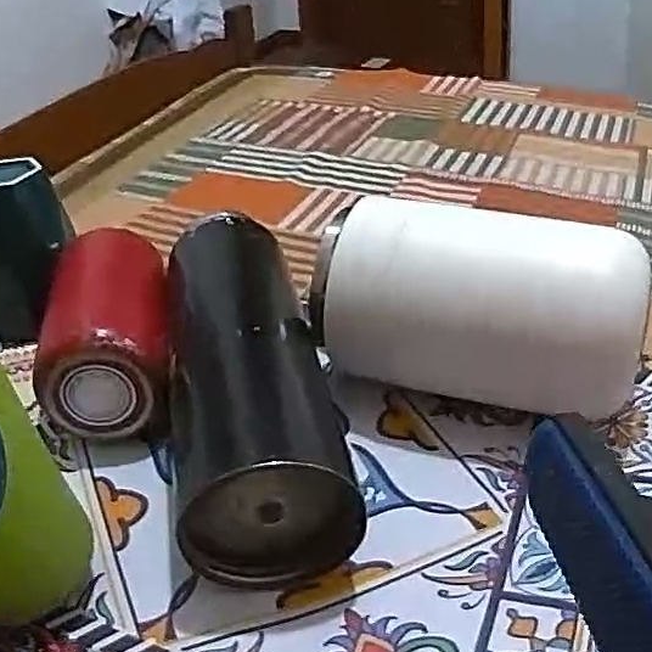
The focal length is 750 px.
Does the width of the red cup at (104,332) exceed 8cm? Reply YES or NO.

NO

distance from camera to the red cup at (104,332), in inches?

12.0in

